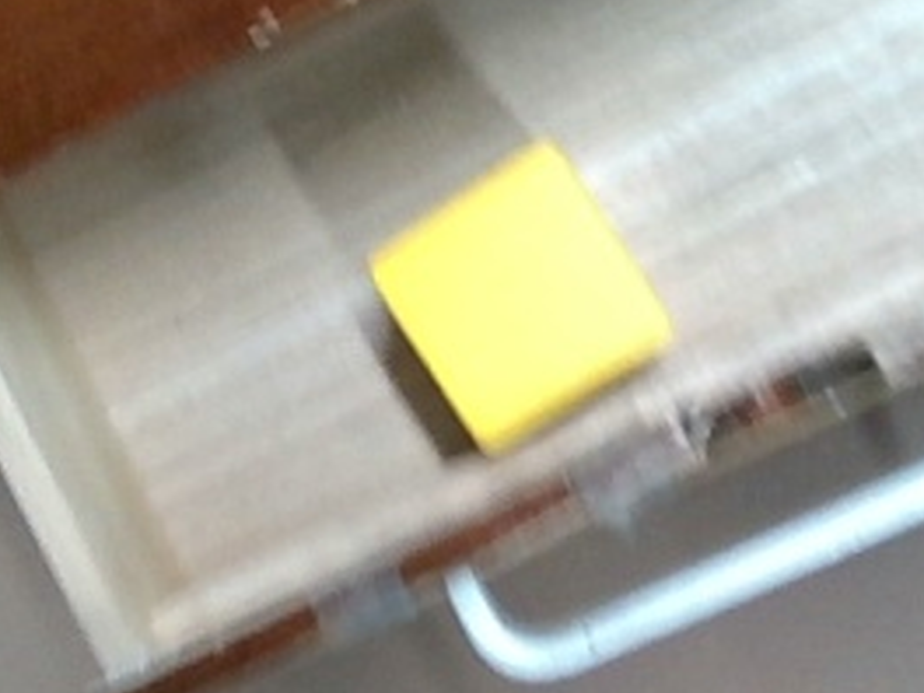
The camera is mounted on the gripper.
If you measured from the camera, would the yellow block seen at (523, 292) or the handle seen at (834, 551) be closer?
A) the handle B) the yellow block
B
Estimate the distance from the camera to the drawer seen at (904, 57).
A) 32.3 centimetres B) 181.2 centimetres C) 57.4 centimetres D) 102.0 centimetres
A
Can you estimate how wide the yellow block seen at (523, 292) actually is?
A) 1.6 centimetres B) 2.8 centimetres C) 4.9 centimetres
C
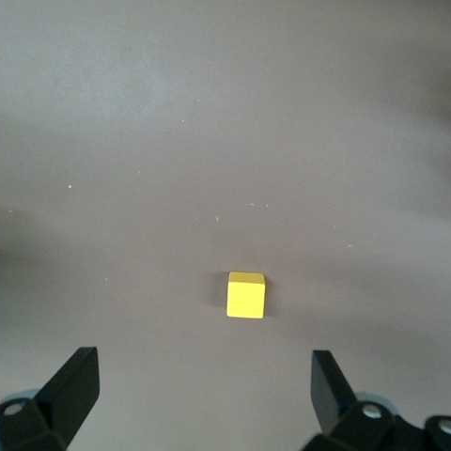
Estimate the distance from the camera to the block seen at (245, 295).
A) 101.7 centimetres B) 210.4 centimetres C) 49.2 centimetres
C
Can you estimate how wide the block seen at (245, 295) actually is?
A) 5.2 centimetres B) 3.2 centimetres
A
